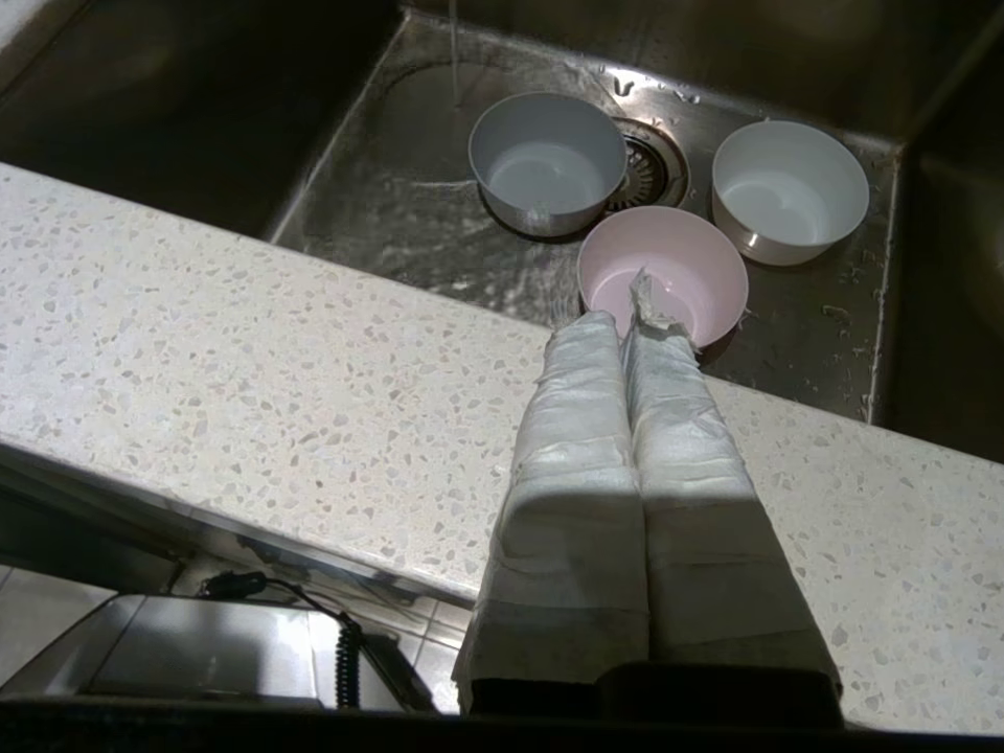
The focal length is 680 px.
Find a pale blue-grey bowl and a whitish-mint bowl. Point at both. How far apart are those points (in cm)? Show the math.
Pale blue-grey bowl: at (548, 160), depth ≈ 57.0 cm
Whitish-mint bowl: at (789, 189), depth ≈ 56.8 cm
Gap in the image plane ≈ 20.5 cm
Depth gap = 57.0 − 56.8 = 0.2 cm
Total distance = √(gap in the image plane² + depth gap²) = √(20.5² + 0.2²) = 20.5 cm
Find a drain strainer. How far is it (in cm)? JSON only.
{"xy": [649, 172], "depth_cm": 58.1}
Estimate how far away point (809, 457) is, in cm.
22.5
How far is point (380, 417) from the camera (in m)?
0.219
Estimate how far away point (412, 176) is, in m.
0.566
